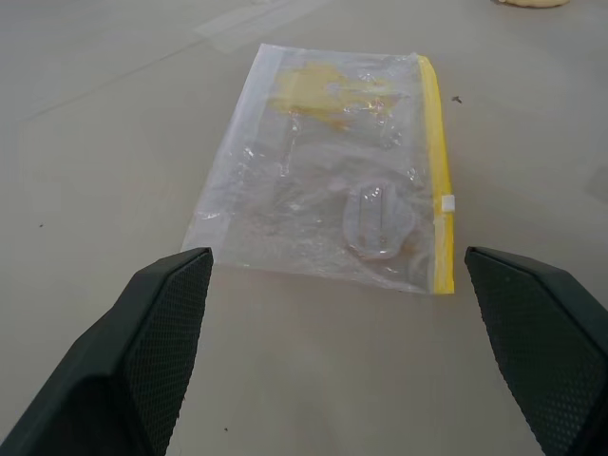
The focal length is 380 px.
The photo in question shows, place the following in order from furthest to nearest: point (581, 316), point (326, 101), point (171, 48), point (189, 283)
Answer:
point (171, 48) → point (326, 101) → point (189, 283) → point (581, 316)

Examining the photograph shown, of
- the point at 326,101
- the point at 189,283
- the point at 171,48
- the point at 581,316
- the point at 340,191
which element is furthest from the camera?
the point at 171,48

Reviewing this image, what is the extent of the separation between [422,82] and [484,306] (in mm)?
234

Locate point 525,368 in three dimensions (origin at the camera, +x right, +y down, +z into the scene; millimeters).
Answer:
(45, 28, 75)

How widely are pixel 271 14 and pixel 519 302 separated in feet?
1.164

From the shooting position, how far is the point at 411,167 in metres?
0.231

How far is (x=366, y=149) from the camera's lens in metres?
0.241

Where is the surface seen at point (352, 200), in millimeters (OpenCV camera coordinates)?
(29, -18, 217)

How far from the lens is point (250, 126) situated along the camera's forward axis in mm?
253

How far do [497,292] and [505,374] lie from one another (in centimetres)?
1.8

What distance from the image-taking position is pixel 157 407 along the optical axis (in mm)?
65

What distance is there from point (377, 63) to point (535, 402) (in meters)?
0.281

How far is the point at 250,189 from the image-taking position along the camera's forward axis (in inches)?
8.73

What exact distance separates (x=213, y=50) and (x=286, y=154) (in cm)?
14.4

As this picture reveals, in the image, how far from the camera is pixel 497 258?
8.8 centimetres

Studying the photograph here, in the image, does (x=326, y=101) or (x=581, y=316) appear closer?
(x=581, y=316)

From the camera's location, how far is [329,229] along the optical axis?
0.205m

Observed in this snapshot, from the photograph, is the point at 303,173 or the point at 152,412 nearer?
the point at 152,412

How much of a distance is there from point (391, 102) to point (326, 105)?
0.048m

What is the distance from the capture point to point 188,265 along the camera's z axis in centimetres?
8.4

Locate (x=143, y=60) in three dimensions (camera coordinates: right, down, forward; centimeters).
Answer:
(-13.3, -14.4, 30.9)

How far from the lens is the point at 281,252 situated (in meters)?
0.196
